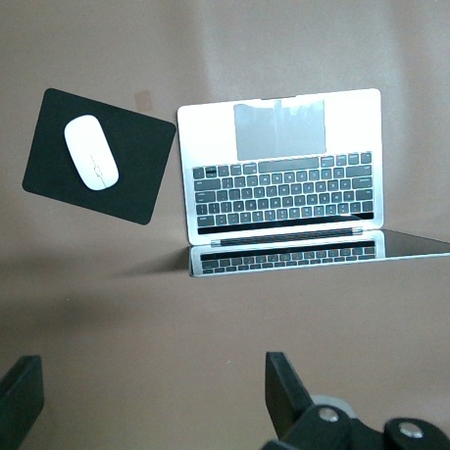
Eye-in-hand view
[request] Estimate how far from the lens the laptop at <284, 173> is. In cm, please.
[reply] 57.5 centimeters
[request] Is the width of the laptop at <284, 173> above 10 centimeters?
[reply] yes
